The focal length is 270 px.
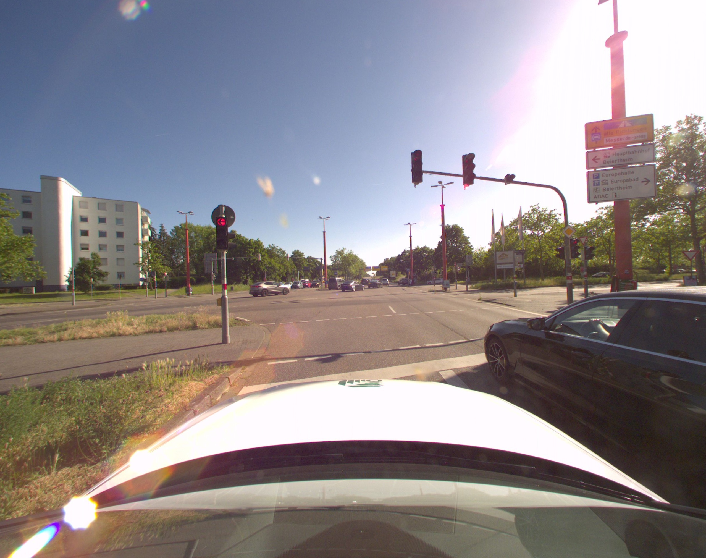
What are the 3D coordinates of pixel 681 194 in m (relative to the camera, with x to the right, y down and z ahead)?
(29.80, -7.57, 23.79)

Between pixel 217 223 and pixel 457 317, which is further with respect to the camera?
pixel 457 317

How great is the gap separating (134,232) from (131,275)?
9.02 m

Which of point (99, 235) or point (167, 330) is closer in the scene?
point (167, 330)

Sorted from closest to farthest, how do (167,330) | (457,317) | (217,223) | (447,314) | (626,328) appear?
(626,328), (217,223), (167,330), (457,317), (447,314)

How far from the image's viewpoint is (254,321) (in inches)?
419

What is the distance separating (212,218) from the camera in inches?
273

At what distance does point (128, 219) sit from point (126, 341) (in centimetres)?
6568

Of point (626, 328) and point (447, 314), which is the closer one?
point (626, 328)

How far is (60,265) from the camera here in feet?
161

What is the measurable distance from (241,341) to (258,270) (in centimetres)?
6928

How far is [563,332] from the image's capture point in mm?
2725

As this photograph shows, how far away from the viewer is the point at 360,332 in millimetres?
7870

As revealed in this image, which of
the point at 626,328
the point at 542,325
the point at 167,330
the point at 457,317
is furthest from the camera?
the point at 457,317

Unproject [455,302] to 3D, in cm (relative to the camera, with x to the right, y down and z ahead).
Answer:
(633, 144, 1635)

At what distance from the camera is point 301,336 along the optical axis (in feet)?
24.5

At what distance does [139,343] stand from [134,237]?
6528 cm

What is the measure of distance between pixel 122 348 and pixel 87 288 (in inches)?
2070

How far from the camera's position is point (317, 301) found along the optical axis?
18.9 m

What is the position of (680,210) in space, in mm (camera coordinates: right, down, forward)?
(31651, -6550, 25332)

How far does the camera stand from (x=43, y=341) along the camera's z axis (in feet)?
26.3

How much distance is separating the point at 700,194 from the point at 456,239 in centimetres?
4439

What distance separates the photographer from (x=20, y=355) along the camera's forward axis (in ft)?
21.2
